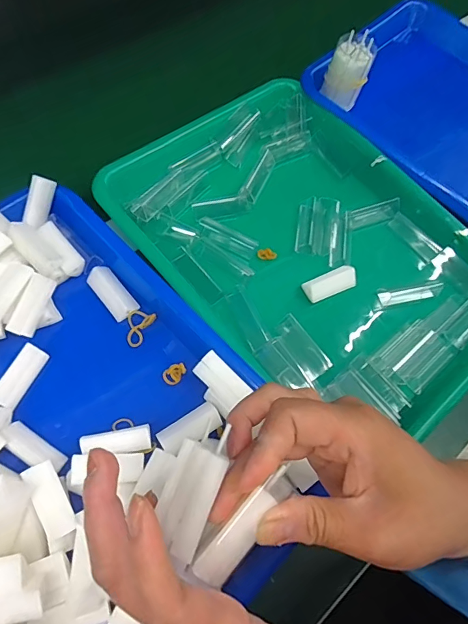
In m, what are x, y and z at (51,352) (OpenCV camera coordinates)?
(-0.138, 0.030, 0.324)

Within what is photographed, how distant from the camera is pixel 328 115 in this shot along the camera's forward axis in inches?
16.87

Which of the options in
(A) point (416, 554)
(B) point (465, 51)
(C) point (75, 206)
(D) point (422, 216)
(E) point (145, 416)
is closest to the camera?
(A) point (416, 554)

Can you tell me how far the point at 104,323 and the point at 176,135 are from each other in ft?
0.632

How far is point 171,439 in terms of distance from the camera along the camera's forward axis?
0.298m

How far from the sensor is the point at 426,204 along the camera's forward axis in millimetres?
404

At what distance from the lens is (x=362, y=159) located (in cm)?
42.0

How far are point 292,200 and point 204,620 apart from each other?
341 millimetres

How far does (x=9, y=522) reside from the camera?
245 millimetres

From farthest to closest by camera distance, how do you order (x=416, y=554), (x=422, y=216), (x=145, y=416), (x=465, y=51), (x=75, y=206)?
(x=465, y=51) → (x=422, y=216) → (x=75, y=206) → (x=145, y=416) → (x=416, y=554)

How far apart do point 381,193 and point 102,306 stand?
0.286 m

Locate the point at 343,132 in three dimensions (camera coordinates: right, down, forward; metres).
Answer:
(0.108, -0.178, 0.424)

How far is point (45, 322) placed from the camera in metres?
0.320

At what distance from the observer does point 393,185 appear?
41.4cm

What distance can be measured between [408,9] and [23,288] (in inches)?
21.73

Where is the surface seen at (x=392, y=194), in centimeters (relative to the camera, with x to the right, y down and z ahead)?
(15.4, -11.4, 41.5)

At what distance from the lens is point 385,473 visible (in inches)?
7.47

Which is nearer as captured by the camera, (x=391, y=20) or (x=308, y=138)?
(x=308, y=138)

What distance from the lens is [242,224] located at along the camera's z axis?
0.387 meters

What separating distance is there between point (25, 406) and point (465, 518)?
0.278 meters

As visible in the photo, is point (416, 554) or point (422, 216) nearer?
point (416, 554)

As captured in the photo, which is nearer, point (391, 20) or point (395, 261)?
point (395, 261)

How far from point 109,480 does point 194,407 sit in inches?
5.64
